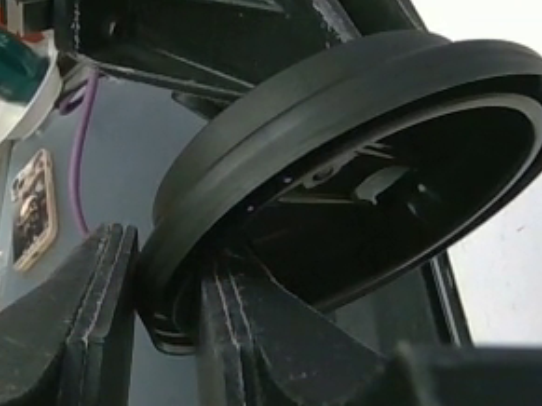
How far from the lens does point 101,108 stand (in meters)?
0.823

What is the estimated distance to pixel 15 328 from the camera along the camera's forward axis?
0.090 m

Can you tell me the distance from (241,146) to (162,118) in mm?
619

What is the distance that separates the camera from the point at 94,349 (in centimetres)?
8.6

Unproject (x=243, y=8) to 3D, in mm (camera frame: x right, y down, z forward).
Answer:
(-6, -44, 163)

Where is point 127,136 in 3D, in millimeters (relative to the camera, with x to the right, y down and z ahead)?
(-150, -69, 752)

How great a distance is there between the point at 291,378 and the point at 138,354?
21.17 inches

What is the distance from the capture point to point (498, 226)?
0.408 meters

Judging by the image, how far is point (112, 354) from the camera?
0.100 metres

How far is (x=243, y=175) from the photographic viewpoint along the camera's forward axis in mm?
106

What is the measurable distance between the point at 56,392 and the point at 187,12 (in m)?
0.121

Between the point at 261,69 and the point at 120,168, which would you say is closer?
the point at 261,69

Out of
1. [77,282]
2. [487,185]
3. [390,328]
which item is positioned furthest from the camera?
[390,328]

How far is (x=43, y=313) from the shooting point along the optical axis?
9.6 cm

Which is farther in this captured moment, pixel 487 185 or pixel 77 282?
pixel 487 185

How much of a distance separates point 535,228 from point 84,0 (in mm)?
290

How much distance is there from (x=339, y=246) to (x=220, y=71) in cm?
4.9

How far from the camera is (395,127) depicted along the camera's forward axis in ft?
0.354

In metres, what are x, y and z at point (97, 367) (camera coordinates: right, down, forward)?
(-0.020, 0.019, 0.084)

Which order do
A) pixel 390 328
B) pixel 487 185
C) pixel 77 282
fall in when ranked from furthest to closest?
pixel 390 328 → pixel 487 185 → pixel 77 282

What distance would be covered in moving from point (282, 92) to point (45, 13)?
0.098 metres

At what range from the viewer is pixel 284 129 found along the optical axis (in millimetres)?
104
